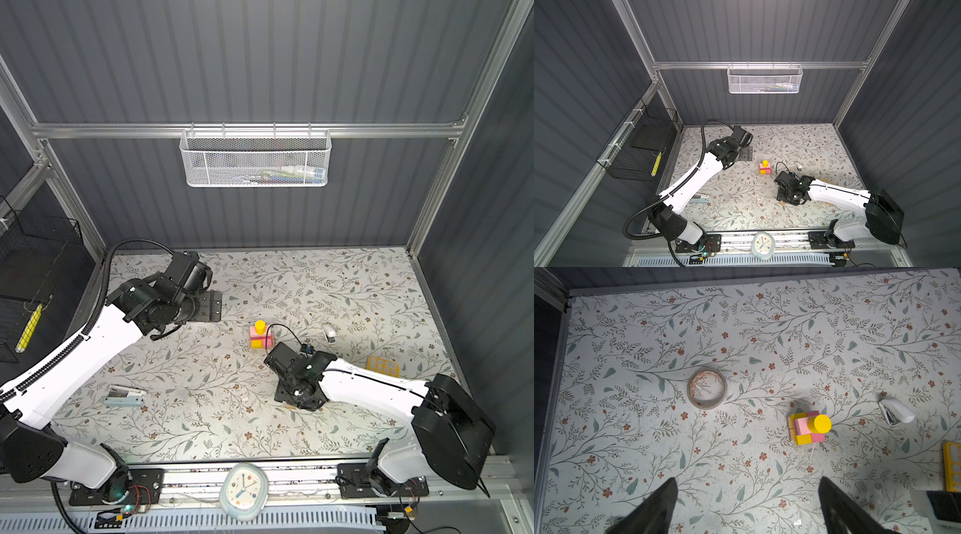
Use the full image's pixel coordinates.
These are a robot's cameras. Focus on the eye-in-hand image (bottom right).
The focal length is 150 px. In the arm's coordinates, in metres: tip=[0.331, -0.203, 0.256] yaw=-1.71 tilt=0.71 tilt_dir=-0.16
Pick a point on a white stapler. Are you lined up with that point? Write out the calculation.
White stapler: pixel (895, 409)
Where the gripper would land if lowered vertically: (744, 454)
Gap right in the image ≈ 0.327 m
Gap up in the image ≈ 0.086 m
Image right, in the arm's axes = (cos(yaw), sin(yaw)) = (cos(-1.71), sin(-1.71)) = (-0.139, -0.990)
Image up, in the arm's axes = (-sin(yaw), cos(yaw)) = (0.990, -0.139)
Move = gap right × image right + gap up × image up = 0.327 × (-0.139, -0.990) + 0.086 × (0.990, -0.139) = (0.040, -0.336) m
Target = tip + move = (0.331, -0.203) + (0.040, -0.336) = (0.371, -0.539) m
Distance to move = √(0.040² + (-0.336)²) = 0.338 m
Lined up (within 0.02 m)? 0.338 ≥ 0.02, so no
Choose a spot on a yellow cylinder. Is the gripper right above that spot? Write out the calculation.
Yellow cylinder: pixel (819, 423)
Where the gripper would land if lowered vertically: (744, 454)
Gap right in the image ≈ 0.129 m
Gap up in the image ≈ 0.054 m
Image right, in the arm's axes = (cos(yaw), sin(yaw)) = (cos(-1.71), sin(-1.71)) = (-0.139, -0.990)
Image up, in the arm's axes = (-sin(yaw), cos(yaw)) = (0.990, -0.139)
Move = gap right × image right + gap up × image up = 0.129 × (-0.139, -0.990) + 0.054 × (0.990, -0.139) = (0.036, -0.135) m
Target = tip + move = (0.331, -0.203) + (0.036, -0.135) = (0.367, -0.338) m
Distance to move = √(0.036² + (-0.135)²) = 0.140 m
Lined up (within 0.02 m)? 0.140 ≥ 0.02, so no
